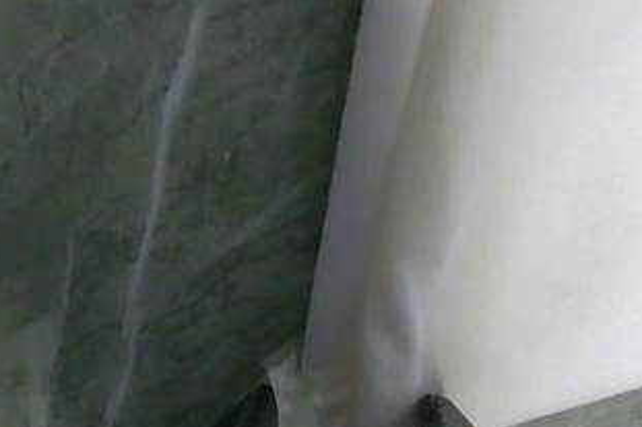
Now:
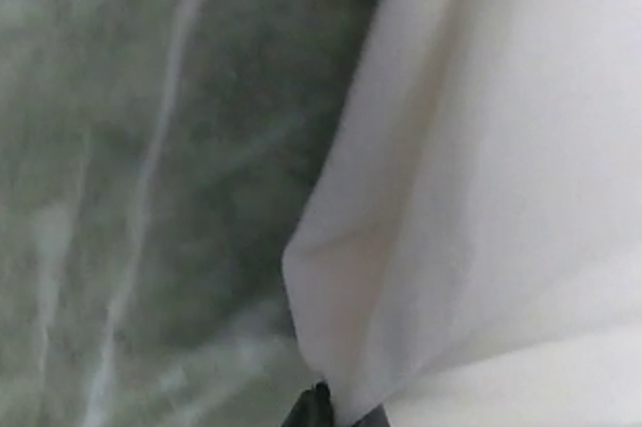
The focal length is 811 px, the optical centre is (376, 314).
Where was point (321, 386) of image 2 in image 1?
moved
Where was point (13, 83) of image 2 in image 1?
out of view
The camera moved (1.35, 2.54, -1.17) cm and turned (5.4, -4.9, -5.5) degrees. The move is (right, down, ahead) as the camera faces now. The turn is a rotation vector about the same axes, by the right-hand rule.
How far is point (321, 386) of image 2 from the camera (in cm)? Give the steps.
Match in image 1: it moved, so can't triangulate
Depth ≈ 14.7 cm
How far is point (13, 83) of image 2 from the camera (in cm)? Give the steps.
Match in image 1: out of view, so can't triangulate
Depth ≈ 11.8 cm
